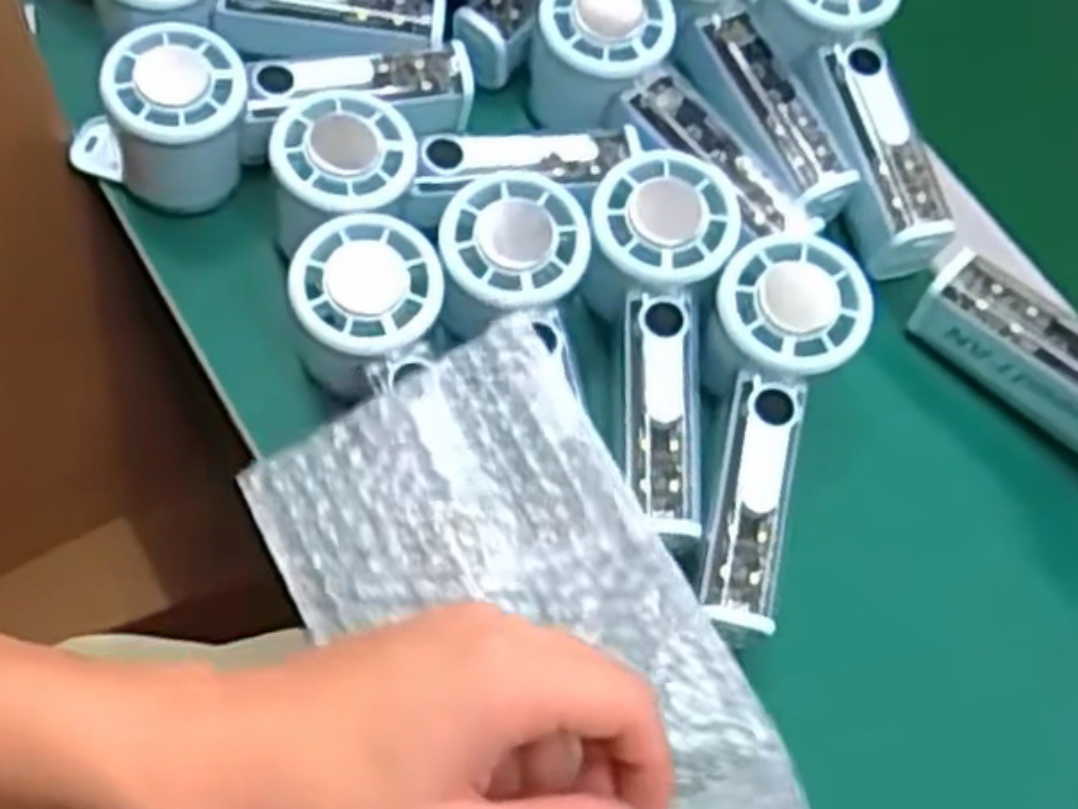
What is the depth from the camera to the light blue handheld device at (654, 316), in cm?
47.7
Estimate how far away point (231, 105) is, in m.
0.49
